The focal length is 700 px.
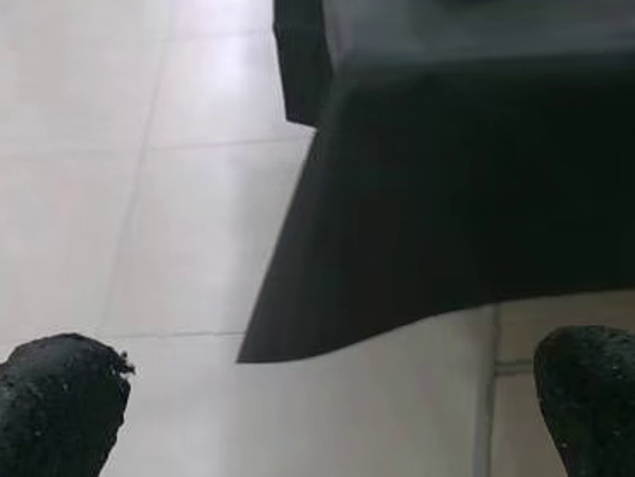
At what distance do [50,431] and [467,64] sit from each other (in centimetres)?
29.2

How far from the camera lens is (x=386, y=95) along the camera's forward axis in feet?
1.098

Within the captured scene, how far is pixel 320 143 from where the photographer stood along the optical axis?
1.160 ft

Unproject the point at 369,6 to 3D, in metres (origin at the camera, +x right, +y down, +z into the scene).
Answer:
(0.026, -0.119, 0.374)

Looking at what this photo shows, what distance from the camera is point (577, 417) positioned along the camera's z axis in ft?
0.302

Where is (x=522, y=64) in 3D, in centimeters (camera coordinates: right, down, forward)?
(9.2, -7.9, 33.2)

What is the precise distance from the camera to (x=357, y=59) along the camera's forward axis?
13.22 inches

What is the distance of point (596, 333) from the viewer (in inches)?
3.77

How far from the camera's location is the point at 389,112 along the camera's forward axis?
338 millimetres

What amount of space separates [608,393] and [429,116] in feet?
0.875

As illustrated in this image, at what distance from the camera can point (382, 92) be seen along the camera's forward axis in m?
0.334

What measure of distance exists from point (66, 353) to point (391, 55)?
274 mm

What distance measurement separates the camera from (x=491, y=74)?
13.06 inches

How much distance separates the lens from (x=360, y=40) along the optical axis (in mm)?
346

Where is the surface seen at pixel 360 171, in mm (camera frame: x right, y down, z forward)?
(21, -33, 354)
